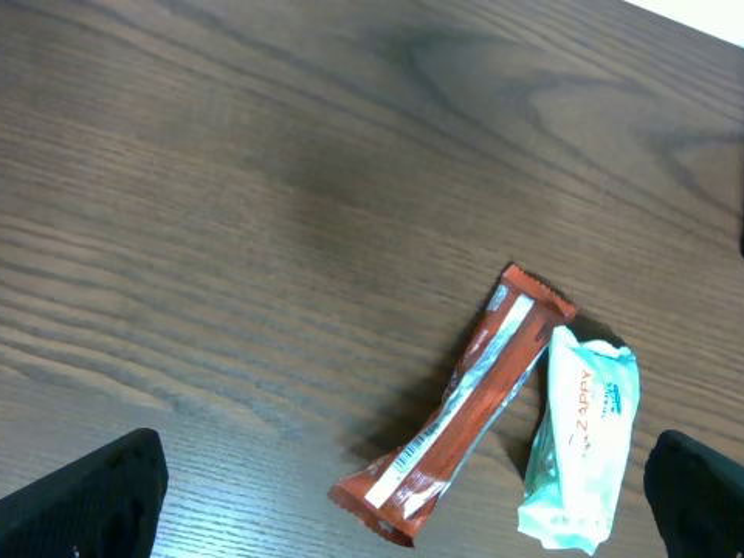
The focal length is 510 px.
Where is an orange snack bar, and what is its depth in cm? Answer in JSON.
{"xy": [389, 495], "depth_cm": 25.3}
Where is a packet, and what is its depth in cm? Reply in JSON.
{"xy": [578, 456], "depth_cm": 26.5}
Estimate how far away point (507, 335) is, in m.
0.29
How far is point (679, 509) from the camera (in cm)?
8.4
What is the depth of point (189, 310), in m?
0.28
